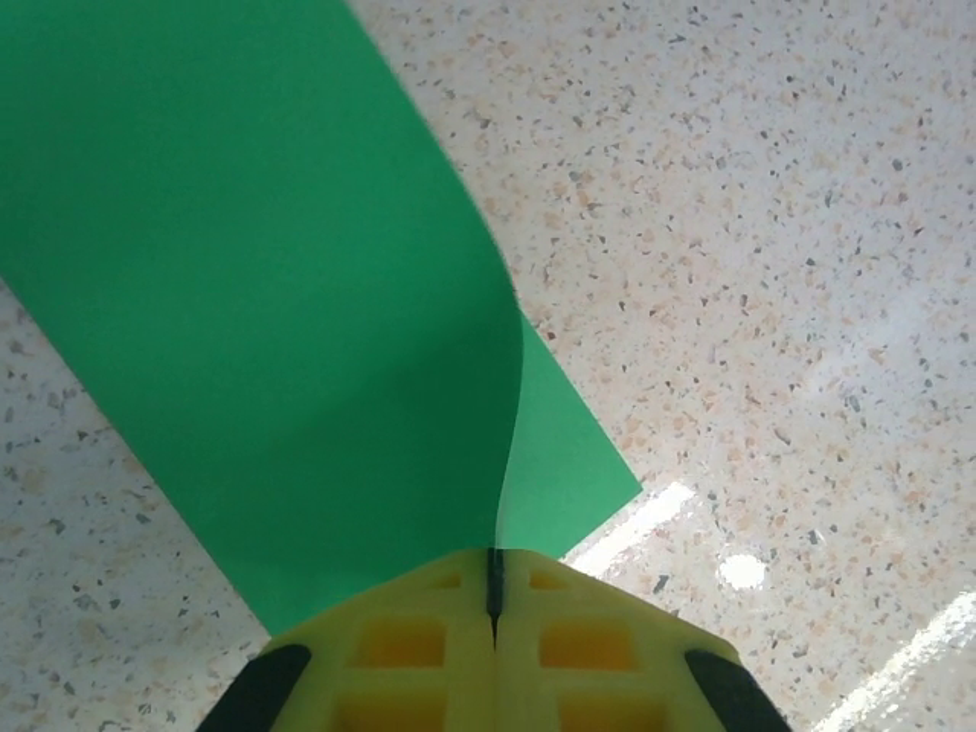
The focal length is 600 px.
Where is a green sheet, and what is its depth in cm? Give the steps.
Pixel: (246, 243)
Opposite edges: (91, 393), (452, 171)
Apparent size = sqrt((452 - 91)^2 + (393 - 171)^2) = 424 px
Actual size: about 10.1 cm
Depth = focal length * actual size / apparent size = 600 * 10.1 / 424 = 14.3 cm
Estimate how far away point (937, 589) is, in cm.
17.5
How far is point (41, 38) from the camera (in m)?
0.137
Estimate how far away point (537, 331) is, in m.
0.156
